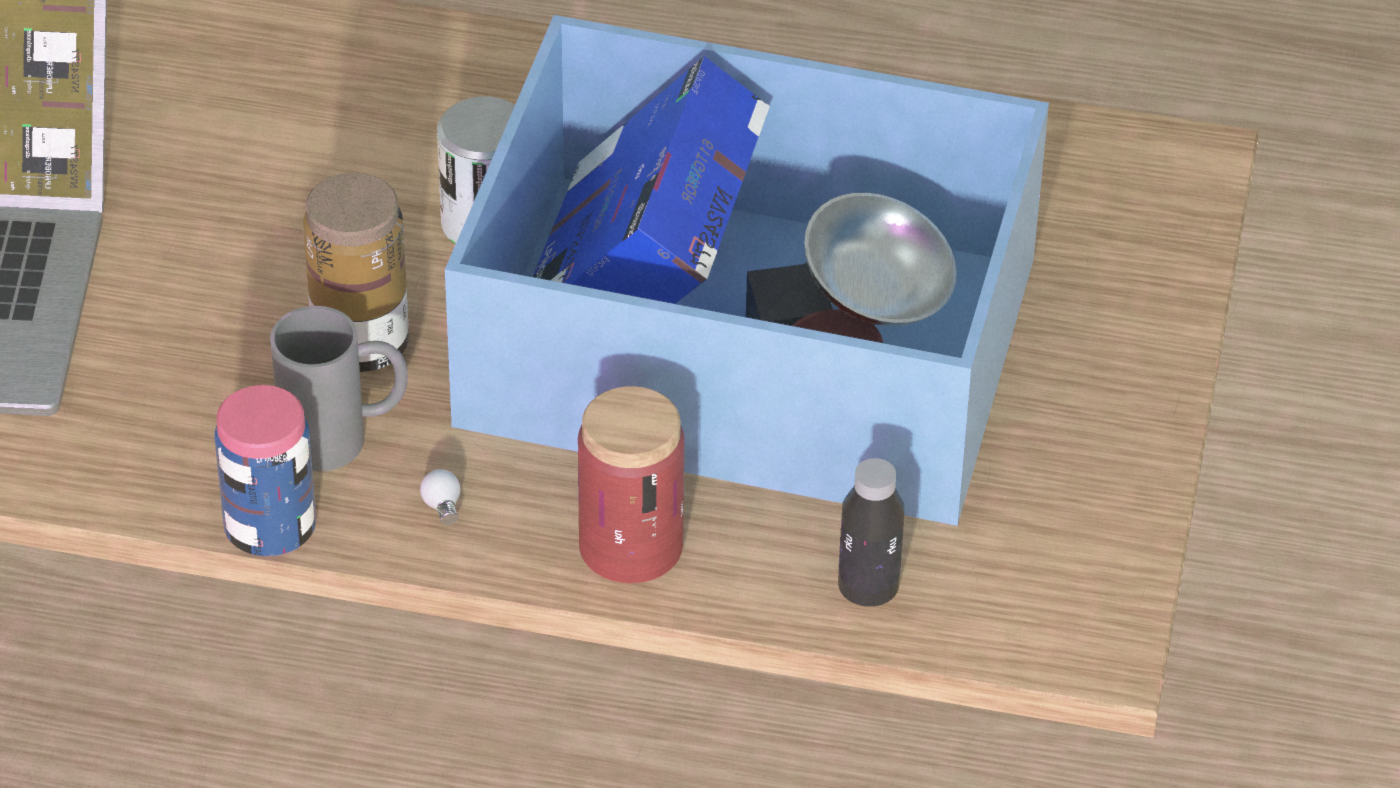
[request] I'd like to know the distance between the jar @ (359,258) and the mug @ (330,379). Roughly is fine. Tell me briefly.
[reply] The vector from the jar @ (359,258) to the mug @ (330,379) has a length of 10 centimeters.
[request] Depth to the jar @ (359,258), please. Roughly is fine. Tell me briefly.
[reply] From where the picture was taken, the jar @ (359,258) is about 315 centimeters away.
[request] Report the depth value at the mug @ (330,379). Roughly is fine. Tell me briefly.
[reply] The camera is separated from the mug @ (330,379) by 310 centimeters.
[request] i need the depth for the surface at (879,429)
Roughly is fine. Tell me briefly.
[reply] From the viewpoint of this photo, the surface at (879,429) is 309 centimeters away.
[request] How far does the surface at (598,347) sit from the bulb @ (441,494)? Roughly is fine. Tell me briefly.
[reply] The 3D distance between the bulb @ (441,494) and the surface at (598,347) comes to 16 centimeters.
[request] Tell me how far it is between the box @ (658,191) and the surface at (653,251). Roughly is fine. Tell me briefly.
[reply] Taking depth into account, the box @ (658,191) and the surface at (653,251) are 5 centimeters apart.
